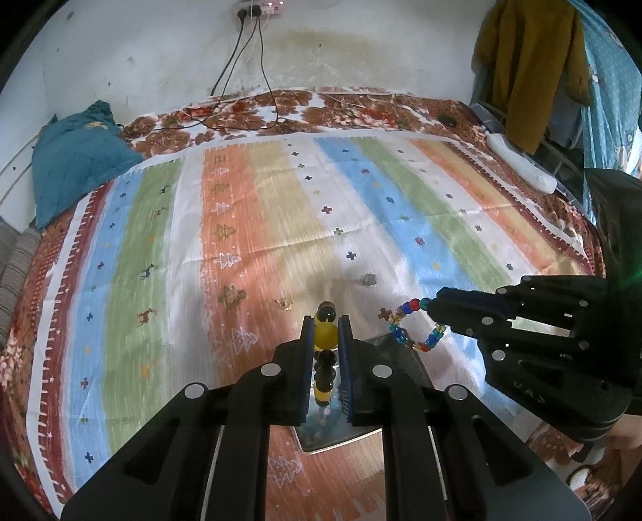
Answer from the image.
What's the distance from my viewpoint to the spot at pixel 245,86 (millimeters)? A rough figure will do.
745 mm

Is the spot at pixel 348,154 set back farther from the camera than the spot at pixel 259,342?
Yep

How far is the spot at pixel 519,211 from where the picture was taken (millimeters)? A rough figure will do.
576 mm

